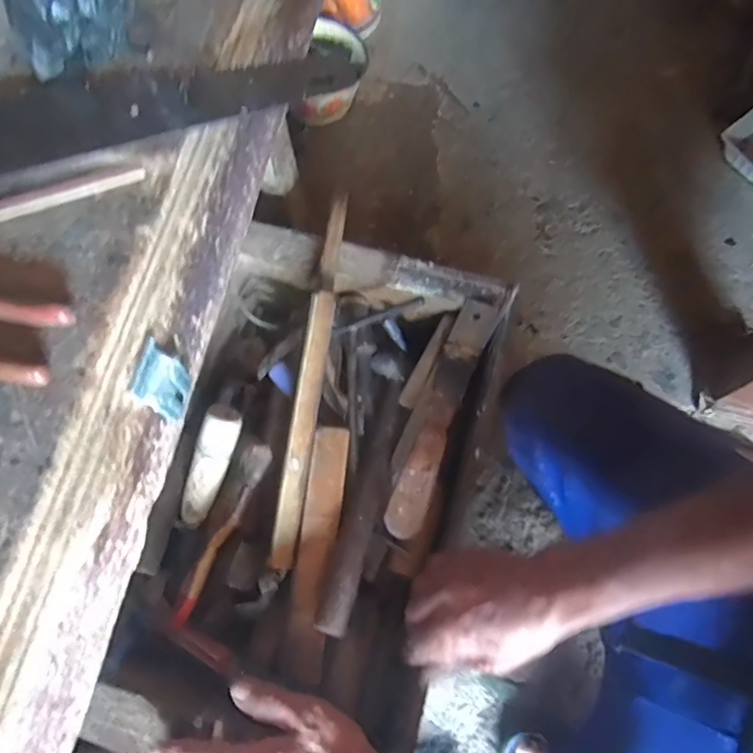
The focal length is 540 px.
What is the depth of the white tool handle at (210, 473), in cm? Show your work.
Edge pixels: (227, 405), (187, 527)
Actual size ≈ 12.8 cm
Size in the image = √((227 - 187)² + (527 - 405)²) = 128 px
Distance from the camera = focal length × actual size / size in the image = 540 × 12.8 / 128 = 54.0 cm
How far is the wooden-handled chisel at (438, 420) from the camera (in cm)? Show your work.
Edge pixels: (479, 301), (391, 536)
Actual size ≈ 25.0 cm
Size in the image = √((479 - 391)² + (536 - 301)²) = 251 px
Distance from the camera = focal length × actual size / size in the image = 540 × 25.0 / 251 = 53.8 cm
